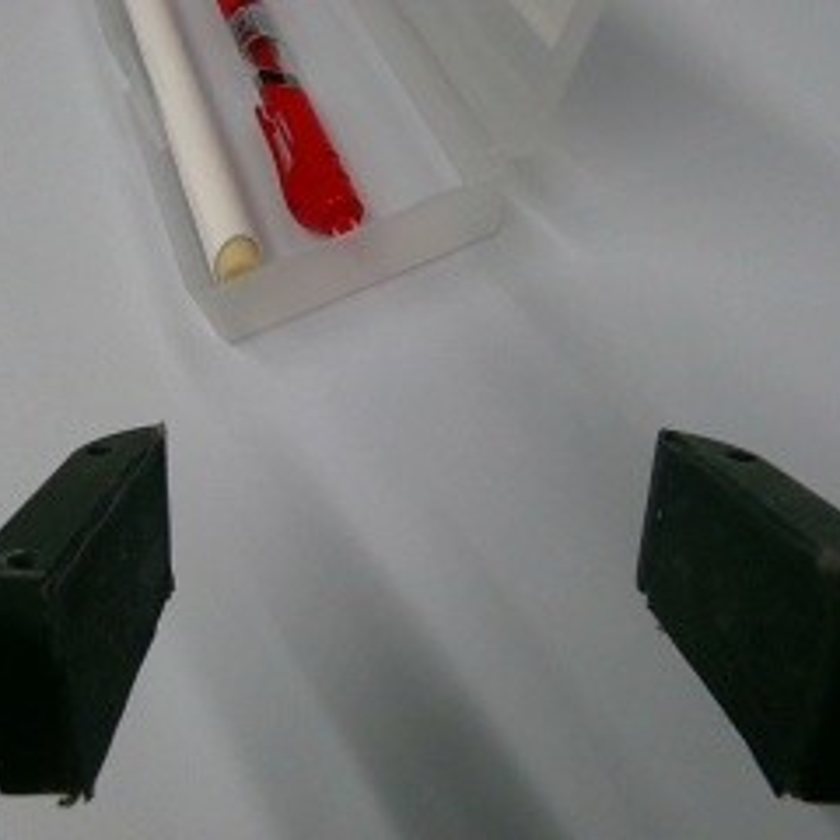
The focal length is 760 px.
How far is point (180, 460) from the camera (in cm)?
16.4
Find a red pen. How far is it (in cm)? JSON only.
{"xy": [323, 204], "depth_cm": 17.7}
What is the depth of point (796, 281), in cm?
15.4
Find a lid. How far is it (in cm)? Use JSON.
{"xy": [505, 43], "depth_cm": 16.3}
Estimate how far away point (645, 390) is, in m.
0.15
